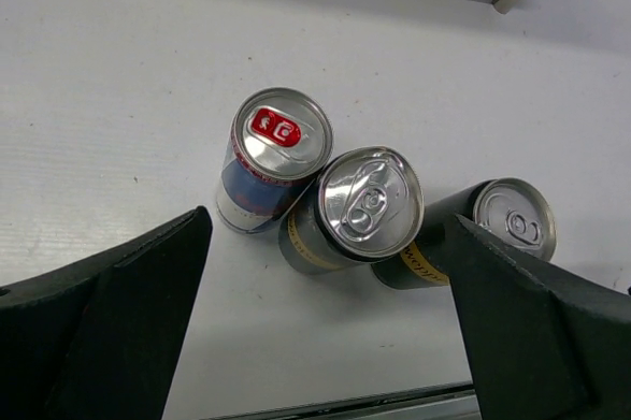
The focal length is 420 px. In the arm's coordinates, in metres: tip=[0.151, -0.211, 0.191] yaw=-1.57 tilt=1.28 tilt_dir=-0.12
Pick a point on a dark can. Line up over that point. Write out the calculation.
Dark can: at (505, 206)
Where the gripper would land: (241, 280)
Gap right in the image ≈ 0.116 m
Gap up in the image ≈ 0.030 m
Image right, in the arm's axes = (cos(yaw), sin(yaw)) = (cos(-1.57), sin(-1.57)) = (0.001, -1.000)
Image up, in the arm's axes = (-sin(yaw), cos(yaw)) = (1.000, 0.001)
Move = gap right × image right + gap up × image up = 0.116 × (0.001, -1.000) + 0.030 × (1.000, 0.001) = (0.030, -0.116) m
New position = tip + move = (0.151, -0.211) + (0.030, -0.116) = (0.181, -0.327) m
Length of the move = √(0.030² + (-0.116)²) = 0.120 m
Already lined up (within 0.02 m)? 0.120 ≥ 0.02, so no
